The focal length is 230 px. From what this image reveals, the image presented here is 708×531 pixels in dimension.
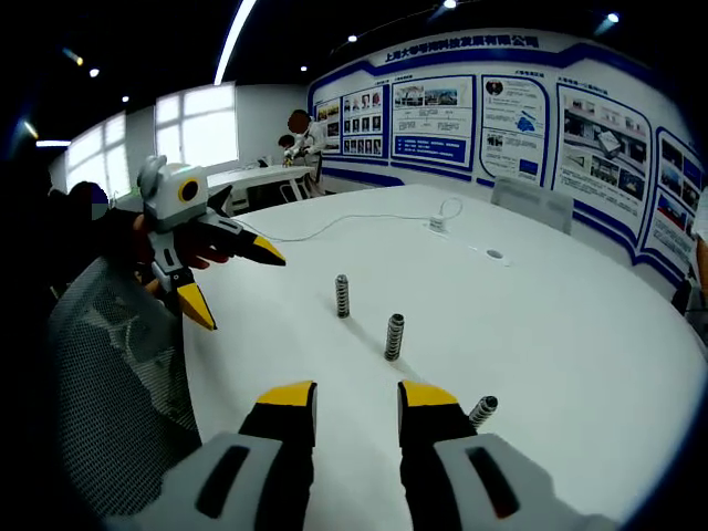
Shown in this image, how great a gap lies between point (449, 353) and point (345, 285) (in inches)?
5.87

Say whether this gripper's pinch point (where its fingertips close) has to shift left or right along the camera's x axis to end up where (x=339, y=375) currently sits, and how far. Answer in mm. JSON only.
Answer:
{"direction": "left", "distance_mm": 24}

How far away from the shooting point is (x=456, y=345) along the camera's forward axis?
0.25 metres

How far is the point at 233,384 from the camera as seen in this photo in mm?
202

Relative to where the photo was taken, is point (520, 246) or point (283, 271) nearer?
point (283, 271)

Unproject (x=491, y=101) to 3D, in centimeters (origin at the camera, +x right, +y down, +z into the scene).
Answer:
(124.9, -161.2, 146.4)

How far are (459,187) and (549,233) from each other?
70.34 inches

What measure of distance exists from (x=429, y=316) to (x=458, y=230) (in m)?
0.39

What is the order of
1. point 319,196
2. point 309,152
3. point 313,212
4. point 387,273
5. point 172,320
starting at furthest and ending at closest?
point 319,196, point 309,152, point 313,212, point 387,273, point 172,320

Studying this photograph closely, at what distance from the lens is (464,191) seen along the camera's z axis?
86.35 inches

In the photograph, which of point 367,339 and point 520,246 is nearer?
point 367,339

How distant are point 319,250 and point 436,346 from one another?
1.015ft

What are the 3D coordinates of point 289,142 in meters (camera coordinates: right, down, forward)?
(-1.053, -1.986, 3.027)

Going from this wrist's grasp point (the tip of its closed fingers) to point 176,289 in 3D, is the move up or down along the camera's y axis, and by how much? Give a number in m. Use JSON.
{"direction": "up", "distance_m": 0.047}

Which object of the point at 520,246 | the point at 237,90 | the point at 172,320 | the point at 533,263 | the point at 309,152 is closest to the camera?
the point at 172,320

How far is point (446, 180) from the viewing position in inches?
91.50

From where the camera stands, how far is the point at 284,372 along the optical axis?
0.22 m

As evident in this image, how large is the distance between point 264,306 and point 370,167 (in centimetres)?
337.1

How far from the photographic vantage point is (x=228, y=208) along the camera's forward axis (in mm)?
2201

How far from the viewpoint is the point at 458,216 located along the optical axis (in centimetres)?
71.4

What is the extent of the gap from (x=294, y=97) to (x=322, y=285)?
17.134ft

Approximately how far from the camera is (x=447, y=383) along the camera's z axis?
8.28 inches

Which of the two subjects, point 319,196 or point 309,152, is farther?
point 319,196

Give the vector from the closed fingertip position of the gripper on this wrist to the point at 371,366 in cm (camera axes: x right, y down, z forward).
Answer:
(0.9, 3.9, 10.9)

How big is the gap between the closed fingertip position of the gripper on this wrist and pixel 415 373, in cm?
12.2

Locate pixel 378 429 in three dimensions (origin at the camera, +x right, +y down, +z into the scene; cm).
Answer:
(1.8, 13.8, 17.1)

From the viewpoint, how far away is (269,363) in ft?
0.76
